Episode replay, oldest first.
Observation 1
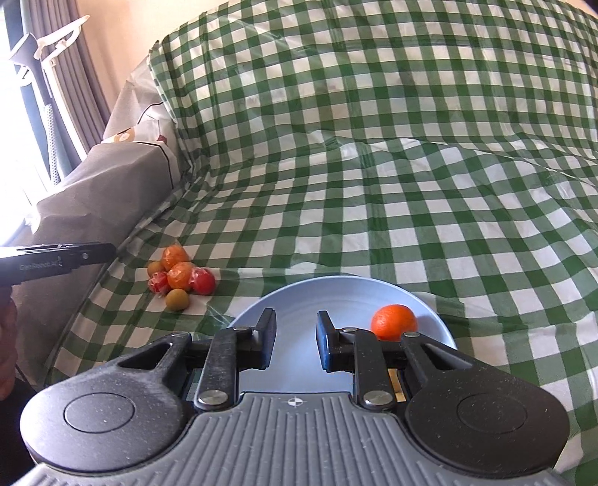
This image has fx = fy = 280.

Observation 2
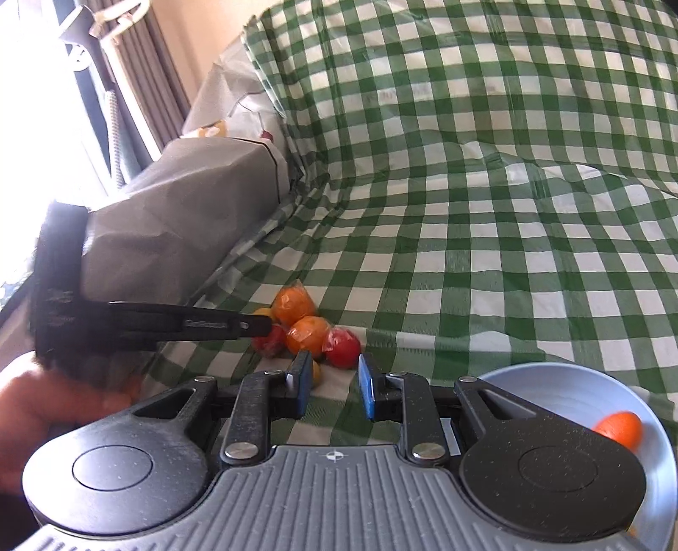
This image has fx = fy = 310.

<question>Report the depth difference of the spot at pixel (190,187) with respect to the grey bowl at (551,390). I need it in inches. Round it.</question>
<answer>7</answer>
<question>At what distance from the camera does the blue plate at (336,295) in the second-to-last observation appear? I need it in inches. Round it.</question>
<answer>11</answer>
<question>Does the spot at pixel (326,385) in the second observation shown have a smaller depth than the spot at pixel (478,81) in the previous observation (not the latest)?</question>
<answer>Yes.</answer>
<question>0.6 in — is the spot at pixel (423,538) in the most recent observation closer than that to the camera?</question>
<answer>No.</answer>
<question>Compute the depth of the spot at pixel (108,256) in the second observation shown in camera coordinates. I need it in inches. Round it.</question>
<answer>11</answer>
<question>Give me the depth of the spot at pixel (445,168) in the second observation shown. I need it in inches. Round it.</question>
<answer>18</answer>
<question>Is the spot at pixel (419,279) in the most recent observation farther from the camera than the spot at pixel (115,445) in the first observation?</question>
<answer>Yes.</answer>
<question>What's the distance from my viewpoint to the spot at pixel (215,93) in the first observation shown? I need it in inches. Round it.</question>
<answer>22</answer>
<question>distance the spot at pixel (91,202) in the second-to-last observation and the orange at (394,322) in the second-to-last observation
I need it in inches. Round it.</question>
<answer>18</answer>
